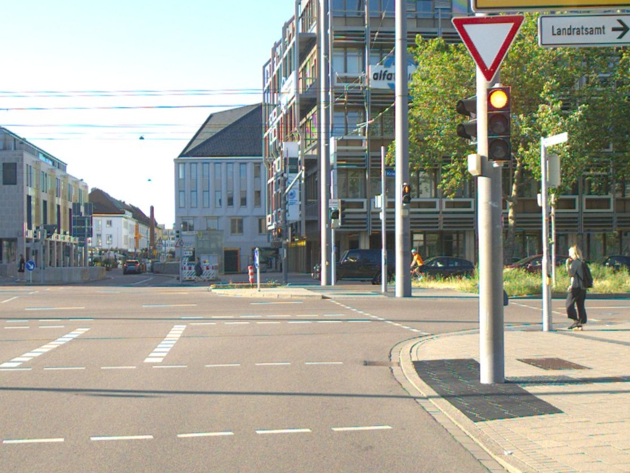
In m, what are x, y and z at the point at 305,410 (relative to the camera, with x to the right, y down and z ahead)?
(-0.09, 1.61, 9.40)

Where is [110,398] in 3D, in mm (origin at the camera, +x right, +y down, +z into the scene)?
(-2107, 1585, 9931)

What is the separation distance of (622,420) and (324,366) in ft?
16.7

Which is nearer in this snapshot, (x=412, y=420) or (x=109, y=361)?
(x=412, y=420)

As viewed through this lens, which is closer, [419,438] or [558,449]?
[558,449]

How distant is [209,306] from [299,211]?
1639 inches

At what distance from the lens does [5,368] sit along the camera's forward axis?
1245 cm

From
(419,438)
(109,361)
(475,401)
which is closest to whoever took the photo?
(419,438)

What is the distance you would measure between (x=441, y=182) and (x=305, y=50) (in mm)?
14533

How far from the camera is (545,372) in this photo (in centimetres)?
1209

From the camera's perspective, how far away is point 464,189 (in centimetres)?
6873

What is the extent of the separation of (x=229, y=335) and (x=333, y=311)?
6.67 metres

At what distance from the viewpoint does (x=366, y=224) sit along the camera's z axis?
217 ft

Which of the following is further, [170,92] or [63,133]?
[63,133]

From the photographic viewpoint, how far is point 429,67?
201ft

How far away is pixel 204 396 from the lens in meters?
10.2

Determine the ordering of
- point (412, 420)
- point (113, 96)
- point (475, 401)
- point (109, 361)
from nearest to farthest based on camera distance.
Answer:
point (412, 420)
point (475, 401)
point (109, 361)
point (113, 96)

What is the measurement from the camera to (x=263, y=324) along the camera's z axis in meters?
20.0

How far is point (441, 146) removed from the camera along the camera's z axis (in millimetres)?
60623

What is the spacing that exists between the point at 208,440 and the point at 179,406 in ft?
5.90

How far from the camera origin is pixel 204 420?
8.84 m

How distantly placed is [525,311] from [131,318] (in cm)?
973

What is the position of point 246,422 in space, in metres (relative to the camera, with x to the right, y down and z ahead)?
(-0.61, 1.58, 8.67)
